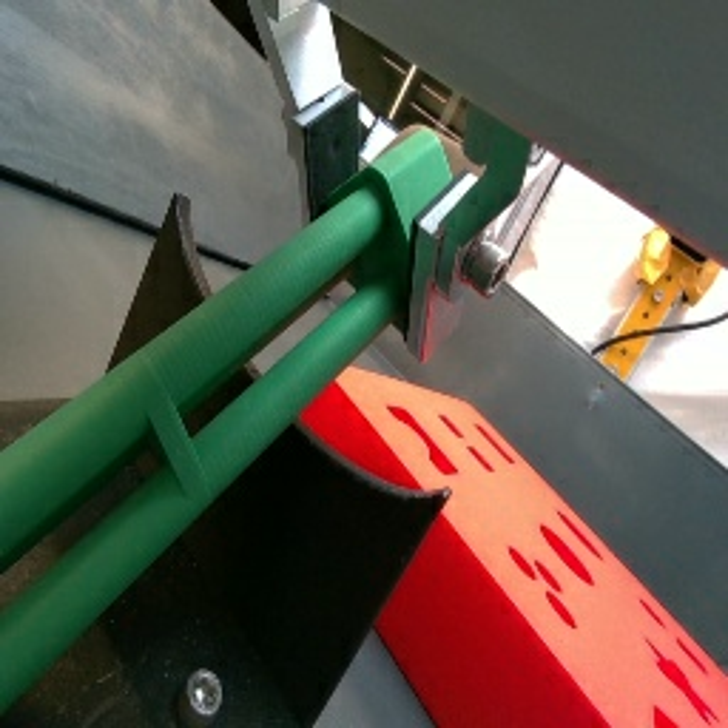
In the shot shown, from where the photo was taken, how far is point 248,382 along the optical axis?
136 mm

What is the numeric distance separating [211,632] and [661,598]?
0.48 meters

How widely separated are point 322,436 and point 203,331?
124mm

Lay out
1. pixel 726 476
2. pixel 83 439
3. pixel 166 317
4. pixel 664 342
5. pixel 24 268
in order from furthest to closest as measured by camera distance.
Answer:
pixel 664 342 > pixel 726 476 > pixel 24 268 > pixel 166 317 > pixel 83 439

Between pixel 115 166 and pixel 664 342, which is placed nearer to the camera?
pixel 115 166

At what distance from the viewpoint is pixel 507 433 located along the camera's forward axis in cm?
50.8

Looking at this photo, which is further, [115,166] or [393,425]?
[115,166]

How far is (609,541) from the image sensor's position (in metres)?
0.46

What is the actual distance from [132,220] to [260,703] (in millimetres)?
296

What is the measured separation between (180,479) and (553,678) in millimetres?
136

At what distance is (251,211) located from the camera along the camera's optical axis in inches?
18.41

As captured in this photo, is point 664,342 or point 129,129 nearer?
point 129,129

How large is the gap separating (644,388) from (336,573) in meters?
0.55

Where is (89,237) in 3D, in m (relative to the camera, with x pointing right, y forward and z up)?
(-0.169, 0.280, 0.061)

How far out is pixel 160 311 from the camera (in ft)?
0.51

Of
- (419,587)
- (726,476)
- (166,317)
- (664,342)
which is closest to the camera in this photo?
(166,317)

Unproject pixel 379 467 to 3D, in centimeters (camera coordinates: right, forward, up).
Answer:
(1.0, 19.5, -3.4)

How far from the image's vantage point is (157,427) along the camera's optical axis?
8.7 cm

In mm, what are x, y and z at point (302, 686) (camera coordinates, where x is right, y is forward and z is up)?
(-15, 127, -70)

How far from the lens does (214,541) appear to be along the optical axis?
0.14 meters

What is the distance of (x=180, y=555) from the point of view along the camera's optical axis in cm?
14.1

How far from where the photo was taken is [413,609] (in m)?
0.18

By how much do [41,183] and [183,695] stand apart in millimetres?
272
